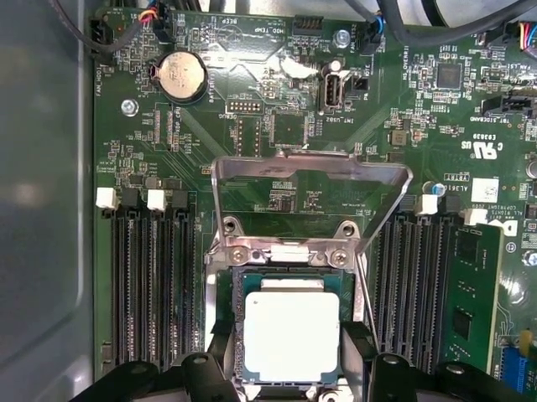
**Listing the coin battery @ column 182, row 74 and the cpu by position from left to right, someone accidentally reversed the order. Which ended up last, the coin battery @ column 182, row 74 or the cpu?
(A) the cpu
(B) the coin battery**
B

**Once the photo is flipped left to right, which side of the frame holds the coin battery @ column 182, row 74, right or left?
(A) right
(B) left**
A

